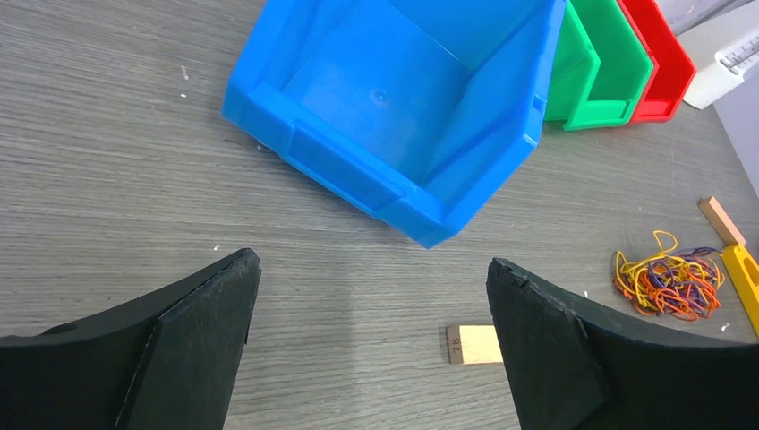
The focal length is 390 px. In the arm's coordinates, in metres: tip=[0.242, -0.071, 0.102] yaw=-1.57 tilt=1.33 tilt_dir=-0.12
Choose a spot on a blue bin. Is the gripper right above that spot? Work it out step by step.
Blue bin: pixel (388, 90)
Where the gripper would land: (300, 309)
Error right in the picture ~ 0.059 m
Error up in the picture ~ 0.186 m
Picture right, in the arm's axes = (cos(yaw), sin(yaw)) = (cos(-1.57), sin(-1.57)) = (0.001, -1.000)
Picture up, in the arm's axes = (-sin(yaw), cos(yaw)) = (1.000, 0.001)
Move = error right * picture right + error up * picture up = 0.059 * (0.001, -1.000) + 0.186 * (1.000, 0.001) = (0.186, -0.059) m
New position = tip + move = (0.242, -0.071) + (0.186, -0.059) = (0.428, -0.130) m
Distance to move = sqrt(0.186**2 + (-0.059)**2) = 0.195 m
Lined up (within 0.02 m)? 0.195 >= 0.02, so no
